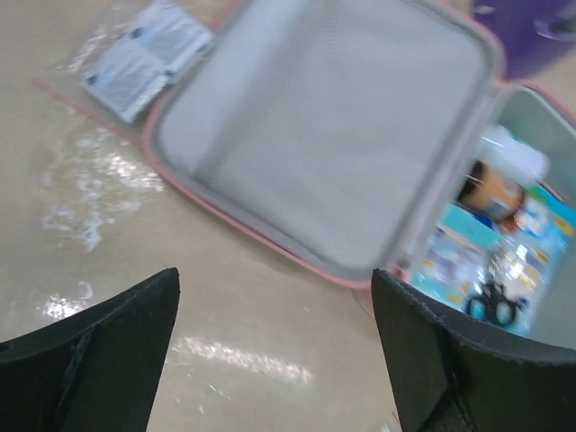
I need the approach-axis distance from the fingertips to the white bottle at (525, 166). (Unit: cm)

19.0 cm

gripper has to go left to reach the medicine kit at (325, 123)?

no

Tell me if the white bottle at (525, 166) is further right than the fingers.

yes

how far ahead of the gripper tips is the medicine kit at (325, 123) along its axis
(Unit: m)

0.161 m

